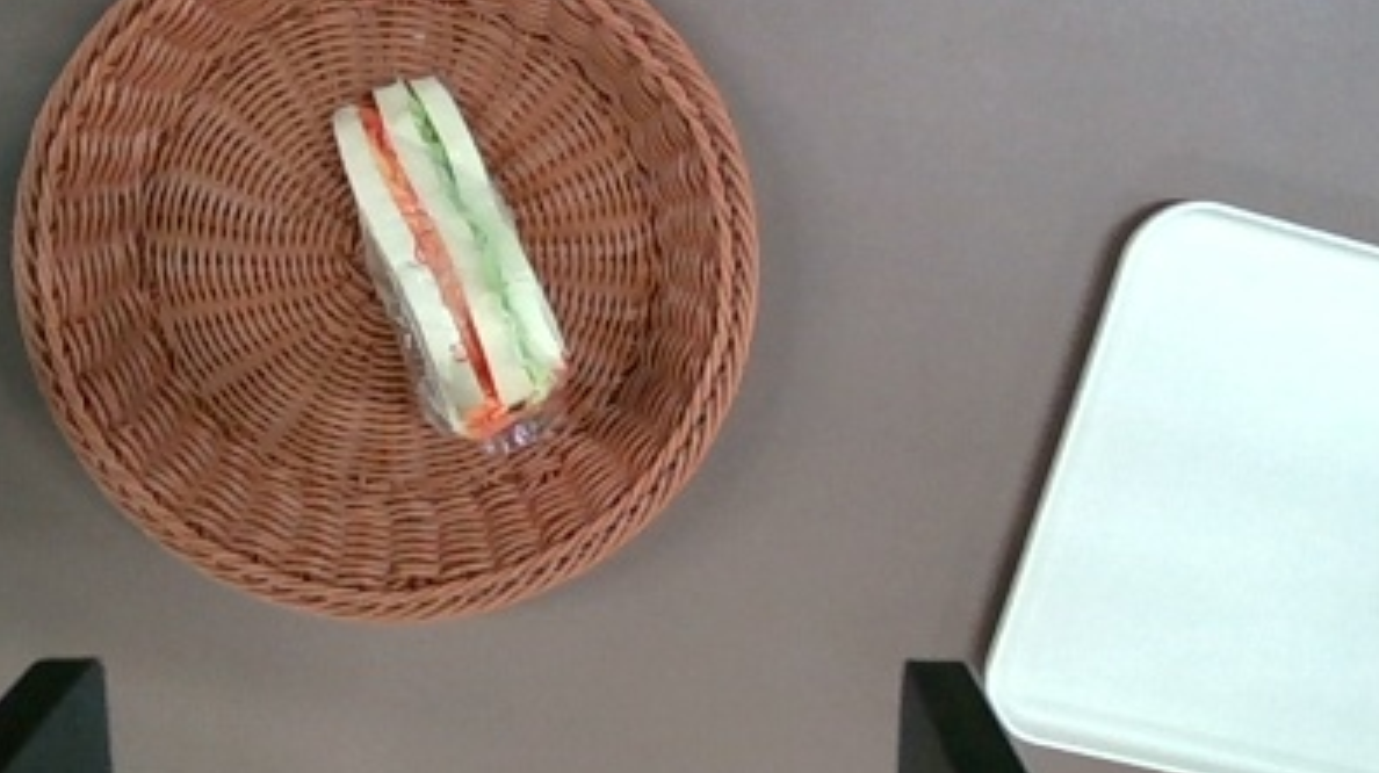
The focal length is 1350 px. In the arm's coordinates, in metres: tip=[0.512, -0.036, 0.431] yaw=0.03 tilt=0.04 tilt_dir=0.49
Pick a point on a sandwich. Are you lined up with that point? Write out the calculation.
Sandwich: at (461, 290)
Where the gripper would land: (546, 226)
Error right in the picture ≈ -0.030 m
Error up in the picture ≈ -0.011 m
Picture right, in the arm's axes = (cos(yaw), sin(yaw)) = (cos(0.03), sin(0.03)) = (1.000, 0.030)
Picture up, in the arm's axes = (-sin(yaw), cos(yaw)) = (-0.030, 1.000)
Move = error right * picture right + error up * picture up = -0.030 * (1.000, 0.030) + (-0.011) * (-0.030, 1.000) = (-0.030, -0.012) m
New position = tip + move = (0.512, -0.036) + (-0.030, -0.012) = (0.482, -0.048) m
Length of the move = sqrt((-0.030)^2 + (-0.012)^2) = 0.032 m
Lined up (within 0.02 m)? 0.032 >= 0.02, so no
